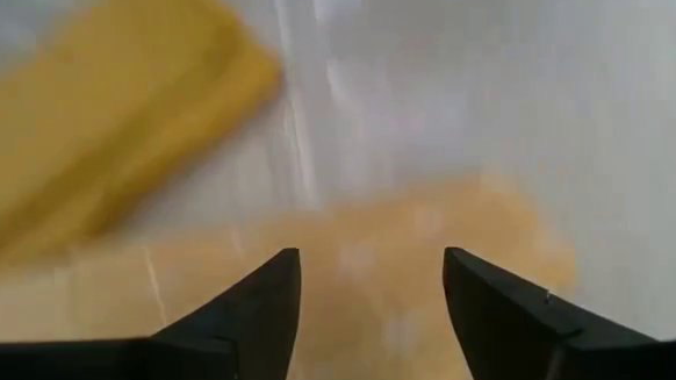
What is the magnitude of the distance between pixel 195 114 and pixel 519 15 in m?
0.172

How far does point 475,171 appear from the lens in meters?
0.175

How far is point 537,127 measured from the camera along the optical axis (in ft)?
0.580

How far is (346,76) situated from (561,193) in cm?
11.7

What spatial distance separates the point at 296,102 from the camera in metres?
0.199

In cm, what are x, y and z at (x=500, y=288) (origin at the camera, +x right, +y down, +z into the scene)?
(3.3, 2.0, 7.7)

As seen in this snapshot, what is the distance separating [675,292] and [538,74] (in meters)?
0.110

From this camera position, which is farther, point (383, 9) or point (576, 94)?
point (383, 9)

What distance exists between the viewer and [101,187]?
184mm

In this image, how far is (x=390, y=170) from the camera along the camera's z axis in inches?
7.10

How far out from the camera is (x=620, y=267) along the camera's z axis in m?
0.154

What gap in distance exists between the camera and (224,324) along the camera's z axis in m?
0.062

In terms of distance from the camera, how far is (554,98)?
0.590 ft

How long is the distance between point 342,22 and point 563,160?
0.133 metres

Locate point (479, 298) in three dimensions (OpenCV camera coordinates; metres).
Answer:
(0.031, 0.024, 0.084)

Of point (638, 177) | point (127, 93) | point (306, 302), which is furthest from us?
point (127, 93)

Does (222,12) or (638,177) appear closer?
(638,177)

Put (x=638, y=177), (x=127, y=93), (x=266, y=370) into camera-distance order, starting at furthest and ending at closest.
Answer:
(x=127, y=93)
(x=638, y=177)
(x=266, y=370)

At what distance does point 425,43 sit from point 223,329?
0.181 meters

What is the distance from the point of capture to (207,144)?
0.185m

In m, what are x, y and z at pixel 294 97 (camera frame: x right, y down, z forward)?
(-0.023, -0.049, 0.200)

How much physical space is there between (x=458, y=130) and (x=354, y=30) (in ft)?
0.261

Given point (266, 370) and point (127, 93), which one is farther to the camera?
point (127, 93)
